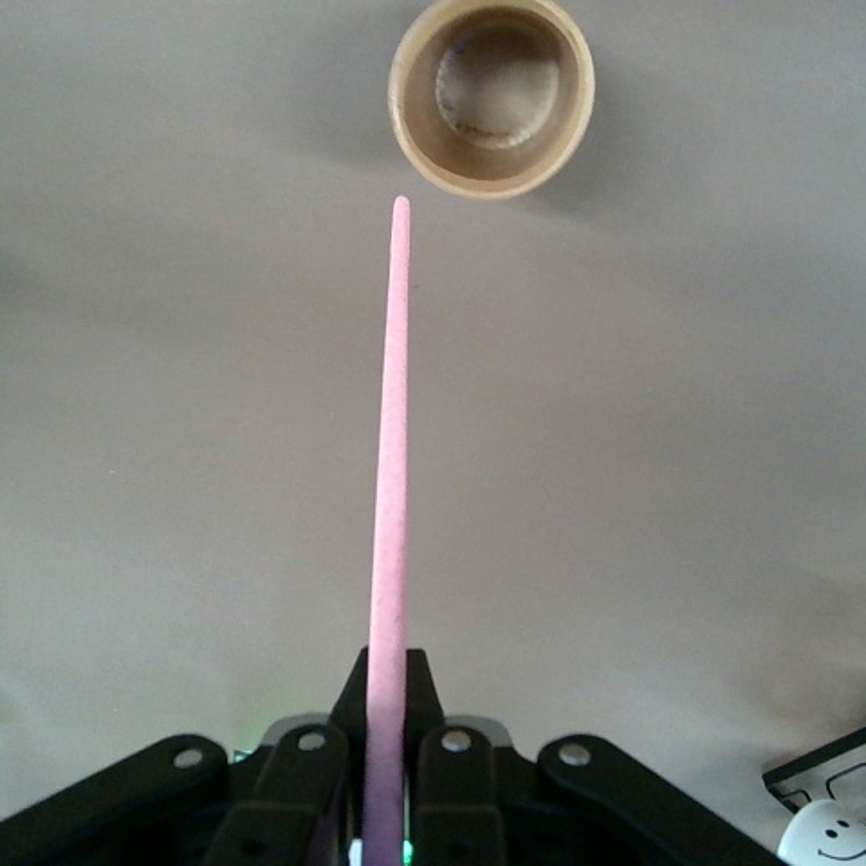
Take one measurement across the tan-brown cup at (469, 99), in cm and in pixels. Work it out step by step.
Real size ≈ 8.2 cm
Opposite edges: (388, 99), (592, 99)
Size in the image = 592 - 388 = 204 px
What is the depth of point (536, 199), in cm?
41.8
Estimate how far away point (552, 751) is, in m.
0.113
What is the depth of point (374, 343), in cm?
47.1
